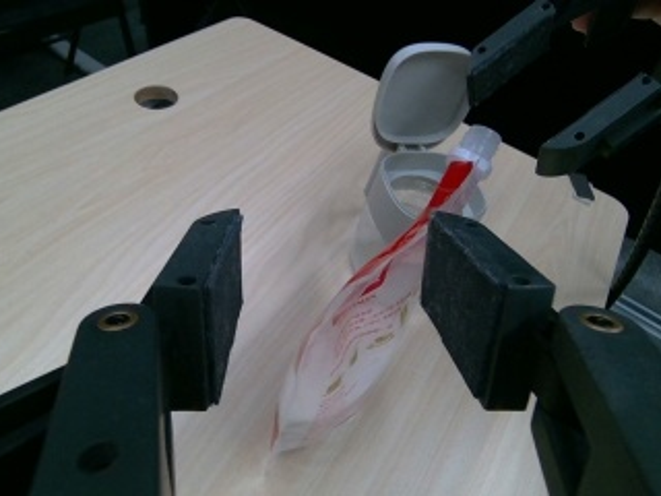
> Is the spot at (323,58) farther from the camera than the spot at (463,265)? Write 1 for yes and 0 for no.
1
> In terms of distance to the camera, which is greater: the spot at (657,325) or the spot at (34,215)?
spot at (657,325)
> please estimate depth for the spot at (354,162)
(Unit: centimetres) Digits only.
49.9
> Say the depth of the spot at (27,122). (Unit: centimetres) Digits only.
44.1
> quick q: the spot at (310,267) under 90 centimetres from the cam? Write 1 for yes and 0 for no.
1
> What's the straight distance from the spot at (354,162) over to the spot at (27,122)? (Unit: centimetres) Digits only.
34.3
